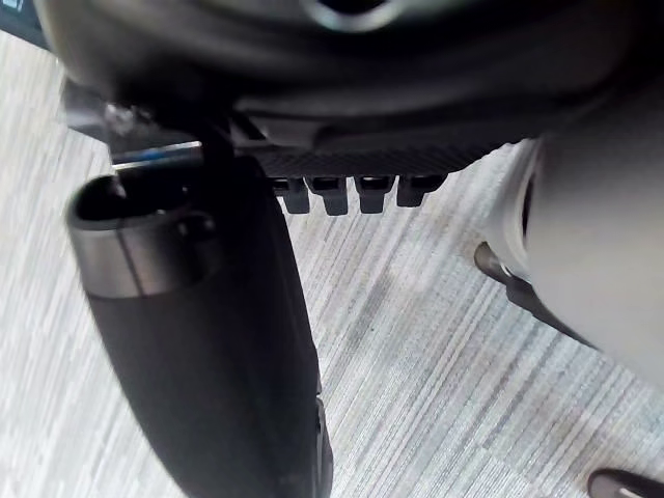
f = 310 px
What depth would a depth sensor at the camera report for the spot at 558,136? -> 0.091 m.
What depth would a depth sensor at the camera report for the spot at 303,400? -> 0.072 m.
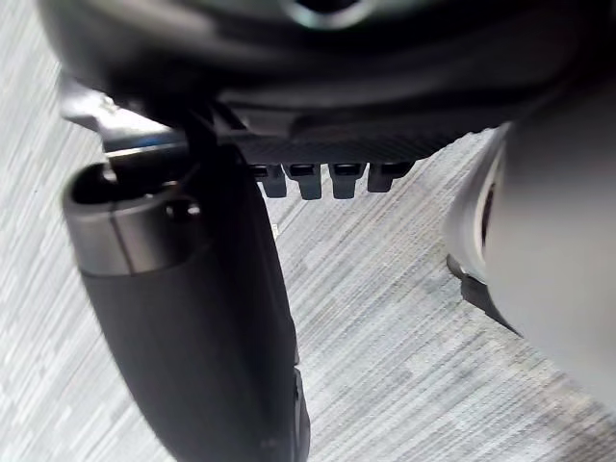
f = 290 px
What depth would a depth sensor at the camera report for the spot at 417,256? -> 0.561 m.
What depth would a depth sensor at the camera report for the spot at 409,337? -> 0.553 m.
